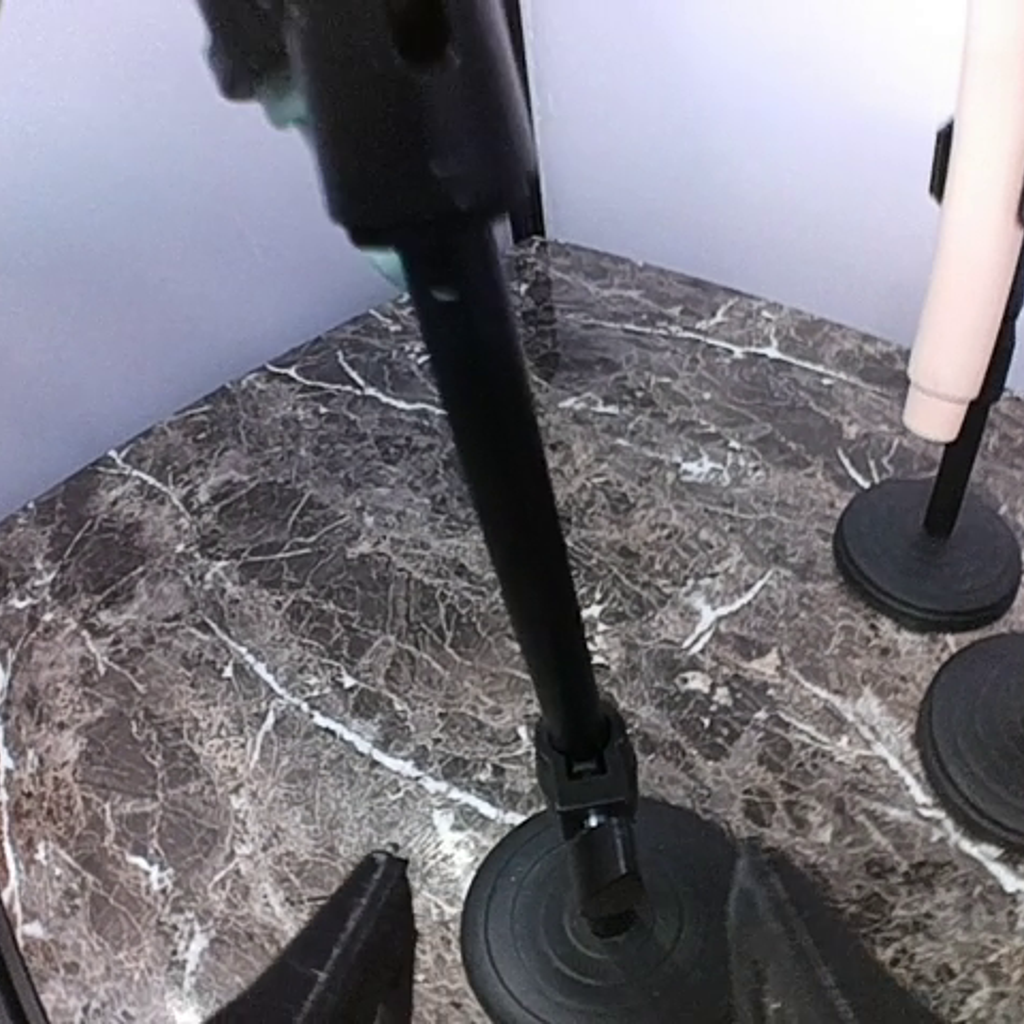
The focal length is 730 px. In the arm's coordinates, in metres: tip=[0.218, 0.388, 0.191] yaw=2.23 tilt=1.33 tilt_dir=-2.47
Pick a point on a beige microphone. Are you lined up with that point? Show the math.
Beige microphone: at (1010, 33)
Going straight down, the gripper lands: below the picture
Error right in the picture: about 0.152 m
Error up in the picture: about 0.195 m
Picture right, in the arm's axes = (cos(yaw), sin(yaw)) = (cos(2.23), sin(2.23)) = (-0.612, 0.790)
Picture up, in the arm's axes = (-sin(yaw), cos(yaw)) = (-0.790, -0.612)
Move = error right * picture right + error up * picture up = 0.152 * (-0.612, 0.790) + 0.195 * (-0.790, -0.612) = (-0.247, 0.001) m
Target = tip + move = (0.218, 0.388) + (-0.247, 0.001) = (-0.029, 0.389) m
Distance to move = sqrt((-0.247)^2 + 0.001^2) = 0.247 m
Lined up (within 0.02 m)? 0.247 >= 0.02, so no
